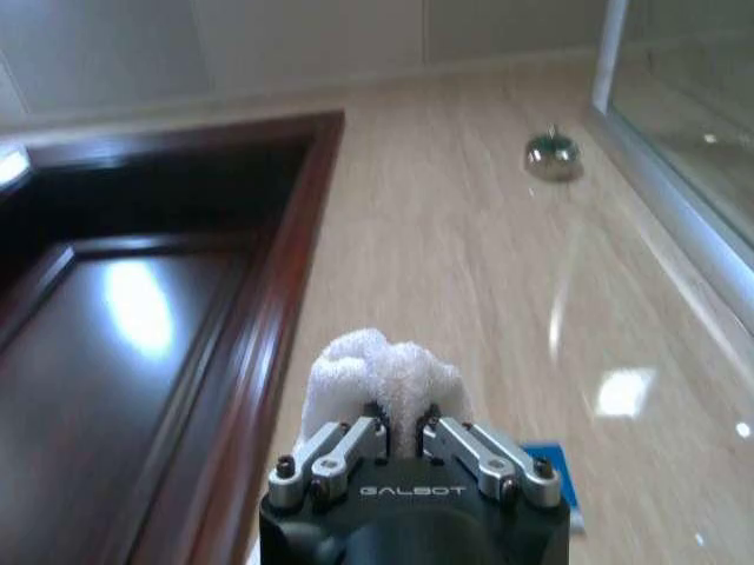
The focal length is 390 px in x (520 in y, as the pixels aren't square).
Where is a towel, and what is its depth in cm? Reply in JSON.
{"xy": [377, 365], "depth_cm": 19.7}
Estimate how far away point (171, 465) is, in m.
0.49
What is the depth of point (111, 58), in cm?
109.7
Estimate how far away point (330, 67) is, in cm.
108.6
